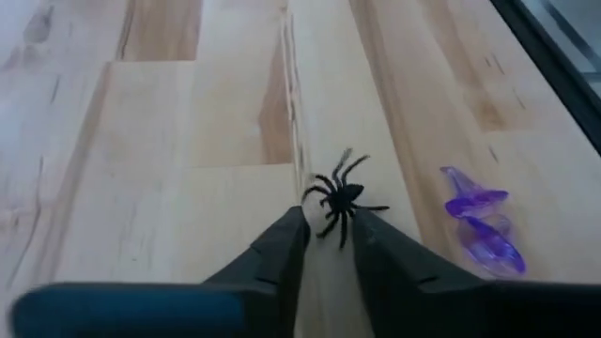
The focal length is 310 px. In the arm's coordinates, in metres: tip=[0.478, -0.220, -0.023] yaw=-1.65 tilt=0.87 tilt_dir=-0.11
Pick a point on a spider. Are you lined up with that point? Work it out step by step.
Spider: pixel (340, 196)
Where the gripper would land if lowered vertically: (329, 227)
Offset right in the picture ≈ 0.005 m
Offset up in the picture ≈ 0.011 m
Picture right, in the arm's axes = (cos(yaw), sin(yaw)) = (cos(-1.65), sin(-1.65)) = (-0.079, -0.997)
Picture up, in the arm's axes = (-sin(yaw), cos(yaw)) = (0.997, -0.079)
Move = offset right × picture right + offset up × picture up = 0.005 × (-0.079, -0.997) + 0.011 × (0.997, -0.079) = (0.011, -0.006) m
Target = tip + move = (0.478, -0.220) + (0.011, -0.006) = (0.489, -0.226) m
Length of the move = √(0.011² + (-0.006)²) = 0.013 m
Lined up (within 0.02 m)? 0.013 < 0.02, so yes
